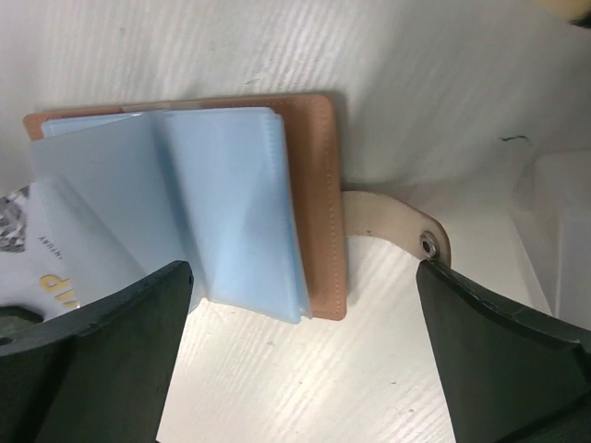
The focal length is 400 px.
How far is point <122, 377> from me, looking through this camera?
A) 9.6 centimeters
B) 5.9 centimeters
A)
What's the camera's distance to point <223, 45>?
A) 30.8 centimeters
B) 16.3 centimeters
B)
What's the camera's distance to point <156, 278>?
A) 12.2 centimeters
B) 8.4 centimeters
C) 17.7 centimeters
A)
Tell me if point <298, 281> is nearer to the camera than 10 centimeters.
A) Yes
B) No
B)
